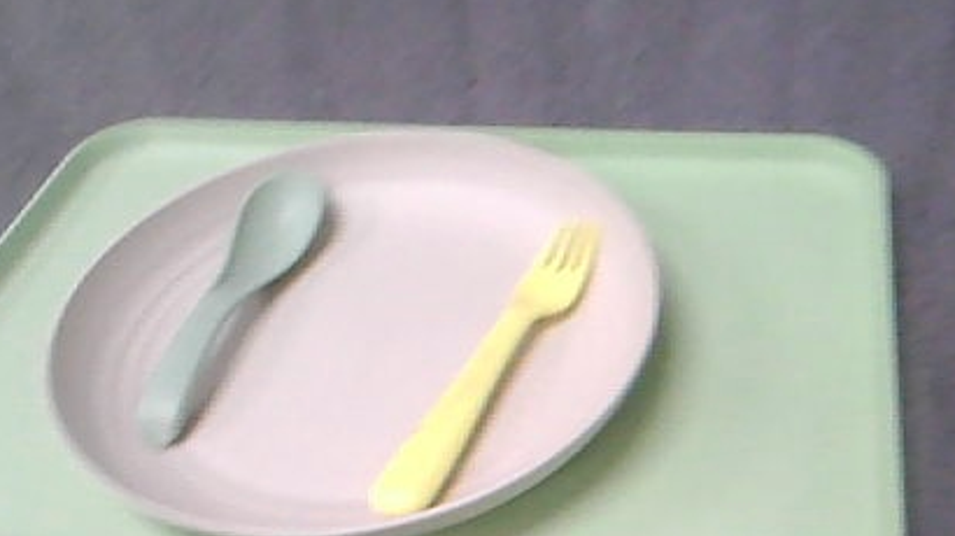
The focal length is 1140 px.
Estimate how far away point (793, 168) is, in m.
0.50
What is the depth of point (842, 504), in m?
0.37
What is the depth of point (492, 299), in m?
0.46
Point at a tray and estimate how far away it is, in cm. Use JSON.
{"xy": [727, 520], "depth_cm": 37.2}
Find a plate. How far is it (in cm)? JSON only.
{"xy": [443, 213], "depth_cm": 49.8}
